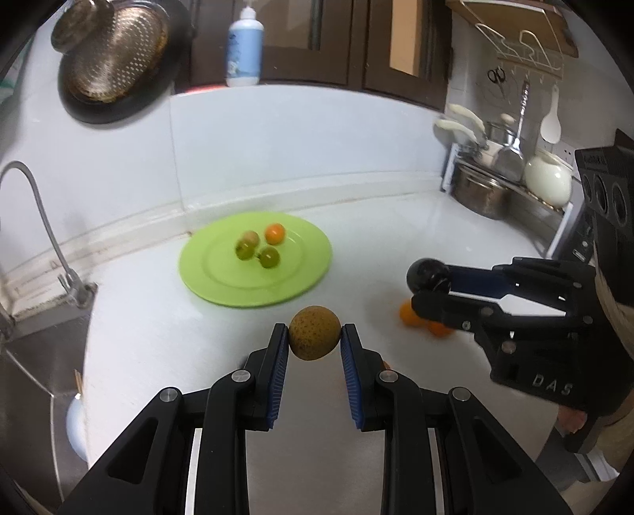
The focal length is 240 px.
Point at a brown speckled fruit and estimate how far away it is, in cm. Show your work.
Location: (314, 333)
Endpoints: (315, 305), (315, 360)
Span in the image = 360 − 305 = 55 px
True span ≈ 2.8 cm
Depth = focal length × true span ÷ span in the image = 240 × 2.8 ÷ 55 = 12.2 cm
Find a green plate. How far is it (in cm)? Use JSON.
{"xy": [222, 281], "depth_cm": 30.0}
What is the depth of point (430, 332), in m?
0.258
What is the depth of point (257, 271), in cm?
32.2
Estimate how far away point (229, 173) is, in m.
0.384
